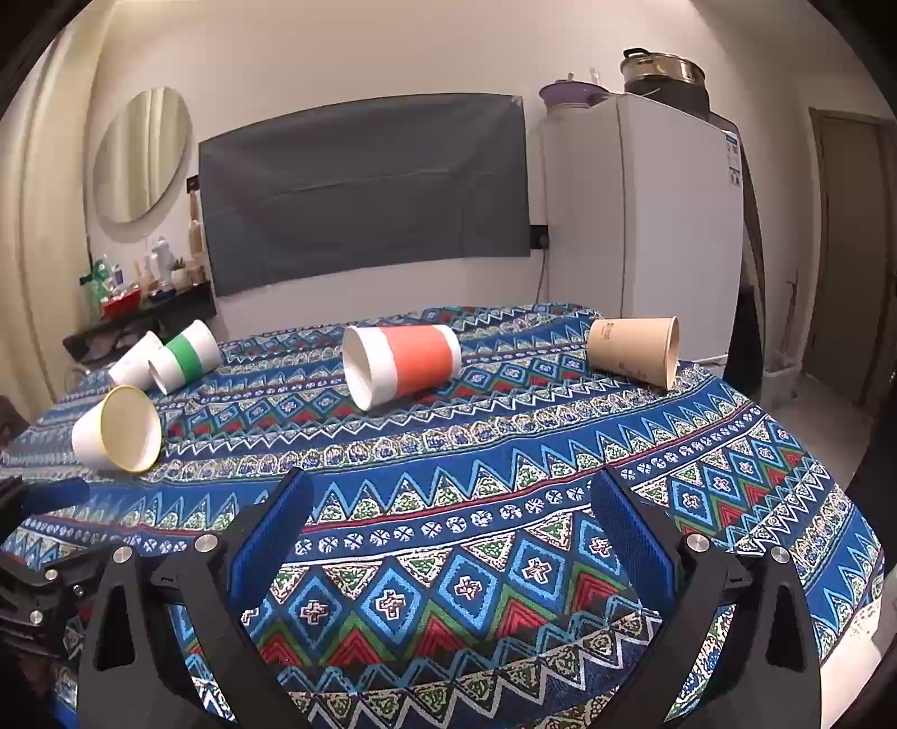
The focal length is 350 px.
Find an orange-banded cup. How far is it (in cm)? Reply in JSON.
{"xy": [387, 363], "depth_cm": 26.5}
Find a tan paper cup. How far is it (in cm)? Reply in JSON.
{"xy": [633, 347], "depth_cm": 28.7}
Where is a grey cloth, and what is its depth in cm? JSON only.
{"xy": [365, 183], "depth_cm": 98.5}
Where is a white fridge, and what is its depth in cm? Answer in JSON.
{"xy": [643, 183], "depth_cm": 61.0}
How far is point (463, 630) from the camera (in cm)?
12.0
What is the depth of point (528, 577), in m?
0.143
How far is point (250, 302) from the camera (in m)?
1.085
